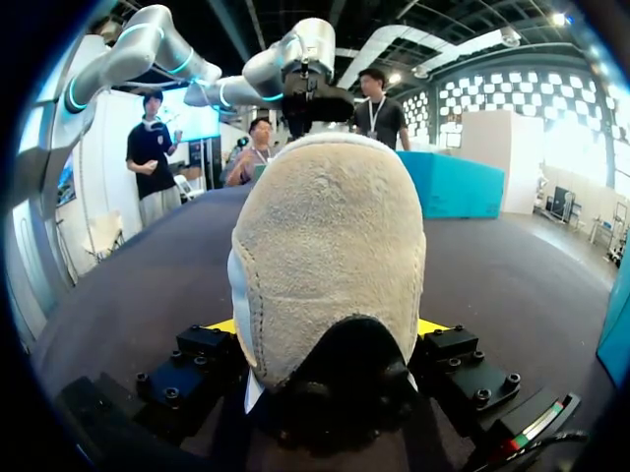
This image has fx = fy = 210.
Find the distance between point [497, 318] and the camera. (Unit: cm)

13.4 cm.

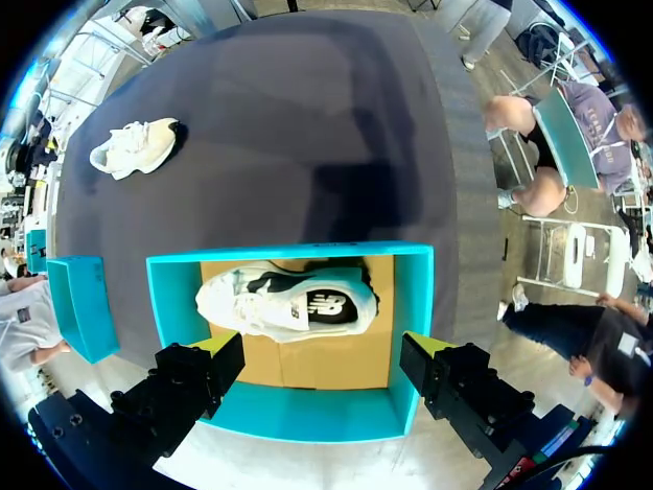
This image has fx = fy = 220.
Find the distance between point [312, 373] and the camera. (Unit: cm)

36.9 cm.

